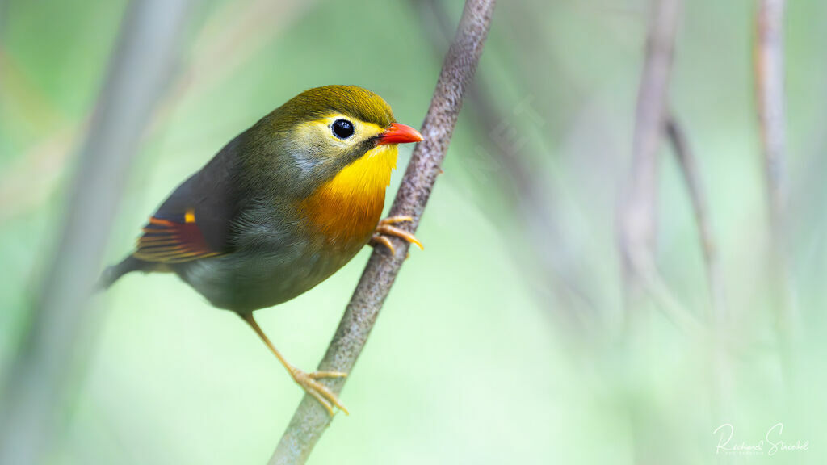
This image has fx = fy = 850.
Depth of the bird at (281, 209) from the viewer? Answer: 24.8 cm
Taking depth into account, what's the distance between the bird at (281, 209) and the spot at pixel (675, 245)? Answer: 13.7 cm
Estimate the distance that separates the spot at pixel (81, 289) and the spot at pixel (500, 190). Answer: 13.4 cm
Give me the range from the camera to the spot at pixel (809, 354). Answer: 24.0 cm
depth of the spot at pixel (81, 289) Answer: 14.1 cm
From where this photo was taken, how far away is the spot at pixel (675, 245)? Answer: 29.3 cm
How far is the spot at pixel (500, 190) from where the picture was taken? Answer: 24.6 cm
